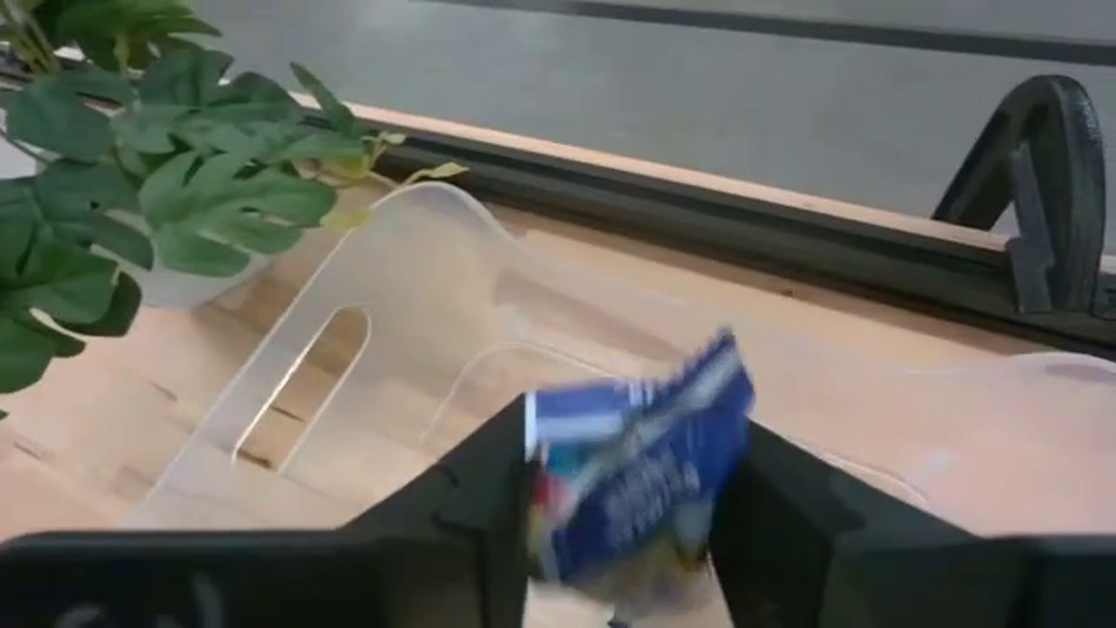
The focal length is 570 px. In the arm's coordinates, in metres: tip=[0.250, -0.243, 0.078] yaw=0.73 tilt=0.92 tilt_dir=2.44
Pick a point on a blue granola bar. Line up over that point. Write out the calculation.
Blue granola bar: pixel (637, 463)
Going straight down, the gripper lands at: (639, 517)
Gap right in the picture ≈ 0.005 m
Gap up in the picture ≈ -0.019 m (measured in the arm's xy plane; from this camera angle, the point appears above the landing spot)
Picture right, in the arm's axes = (cos(yaw), sin(yaw)) = (cos(0.73), sin(0.73)) = (0.745, 0.667)
Picture up, in the arm's axes = (-sin(yaw), cos(yaw)) = (-0.667, 0.745)
Move = gap right × picture right + gap up × picture up = 0.005 × (0.745, 0.667) + (-0.019) × (-0.667, 0.745) = (0.016, -0.011) m
Goal = tip + move = (0.250, -0.243) + (0.016, -0.011) = (0.266, -0.254) m
Distance to move = √(0.016² + (-0.011)²) = 0.019 m
Lined up to begin with (within 0.02 m)? 0.019 < 0.02, so yes
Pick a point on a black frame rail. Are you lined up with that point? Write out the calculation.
Black frame rail: pixel (733, 208)
Going straight down, the gripper lands at: (639, 517)
Gap right in the picture ≈ 0.047 m
Gap up in the picture ≈ 0.118 m
Picture right, in the arm's axes = (cos(yaw), sin(yaw)) = (cos(0.73), sin(0.73)) = (0.745, 0.667)
Picture up, in the arm's axes = (-sin(yaw), cos(yaw)) = (-0.667, 0.745)
Move = gap right × picture right + gap up × picture up = 0.047 × (0.745, 0.667) + 0.118 × (-0.667, 0.745) = (-0.044, 0.119) m
Goal = tip + move = (0.250, -0.243) + (-0.044, 0.119) = (0.206, -0.124) m
Distance to move = √((-0.044)² + 0.119²) = 0.127 m
Lined up (within 0.02 m)? 0.127 ≥ 0.02, so no
